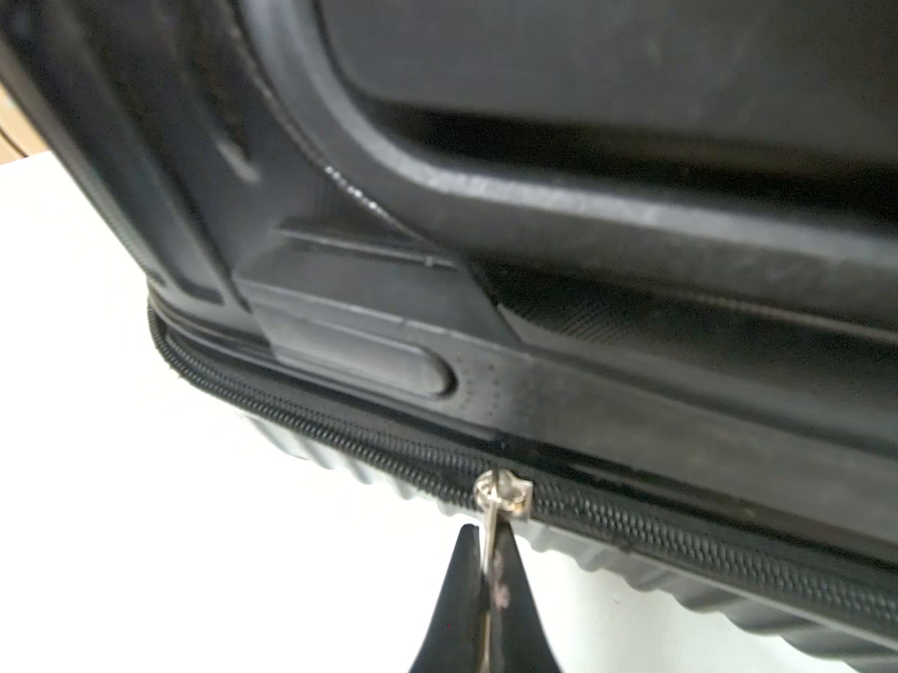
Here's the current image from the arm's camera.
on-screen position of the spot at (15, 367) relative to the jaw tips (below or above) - above
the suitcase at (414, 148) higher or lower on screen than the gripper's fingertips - higher
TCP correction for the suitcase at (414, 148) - 1 cm left / 9 cm up
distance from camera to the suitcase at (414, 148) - 5 cm
